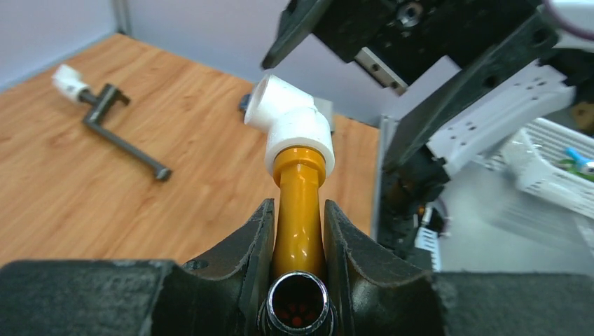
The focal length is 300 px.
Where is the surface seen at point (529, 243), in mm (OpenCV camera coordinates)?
(474, 152, 626)

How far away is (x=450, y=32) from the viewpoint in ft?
0.63

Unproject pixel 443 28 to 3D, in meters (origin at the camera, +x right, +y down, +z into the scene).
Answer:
(0.090, -0.091, 0.192)

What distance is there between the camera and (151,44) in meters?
0.83

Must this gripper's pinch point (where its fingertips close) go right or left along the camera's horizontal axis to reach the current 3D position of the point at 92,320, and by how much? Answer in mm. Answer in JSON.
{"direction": "left", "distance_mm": 19}

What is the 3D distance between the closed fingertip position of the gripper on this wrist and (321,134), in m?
0.04

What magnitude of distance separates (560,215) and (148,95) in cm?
98.6

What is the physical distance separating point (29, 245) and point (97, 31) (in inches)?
22.70

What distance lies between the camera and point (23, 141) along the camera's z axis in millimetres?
481

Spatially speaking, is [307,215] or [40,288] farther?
[307,215]

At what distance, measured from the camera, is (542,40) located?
0.552ft

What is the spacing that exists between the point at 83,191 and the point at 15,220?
81mm

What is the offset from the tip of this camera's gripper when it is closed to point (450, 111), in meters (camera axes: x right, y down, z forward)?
(0.088, -0.052, 0.027)

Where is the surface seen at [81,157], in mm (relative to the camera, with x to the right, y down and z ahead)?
(-361, -21, 489)

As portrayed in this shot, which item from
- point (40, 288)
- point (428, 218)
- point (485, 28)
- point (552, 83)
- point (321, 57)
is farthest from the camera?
point (321, 57)

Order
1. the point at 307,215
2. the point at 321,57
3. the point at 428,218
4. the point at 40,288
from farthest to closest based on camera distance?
the point at 321,57, the point at 428,218, the point at 307,215, the point at 40,288

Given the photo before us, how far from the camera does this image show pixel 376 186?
2.049 feet

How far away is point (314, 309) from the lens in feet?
0.32

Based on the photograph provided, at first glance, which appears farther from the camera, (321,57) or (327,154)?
(321,57)

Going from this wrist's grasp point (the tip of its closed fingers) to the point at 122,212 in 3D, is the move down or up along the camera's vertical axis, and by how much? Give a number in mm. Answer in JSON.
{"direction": "down", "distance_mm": 44}

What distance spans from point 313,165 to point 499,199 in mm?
719

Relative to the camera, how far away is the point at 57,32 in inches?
24.87

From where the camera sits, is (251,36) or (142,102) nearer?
(142,102)

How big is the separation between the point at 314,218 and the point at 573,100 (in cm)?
46.9

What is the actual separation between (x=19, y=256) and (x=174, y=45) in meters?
0.62

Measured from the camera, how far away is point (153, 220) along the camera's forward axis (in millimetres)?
450

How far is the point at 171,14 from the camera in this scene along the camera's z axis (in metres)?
0.76
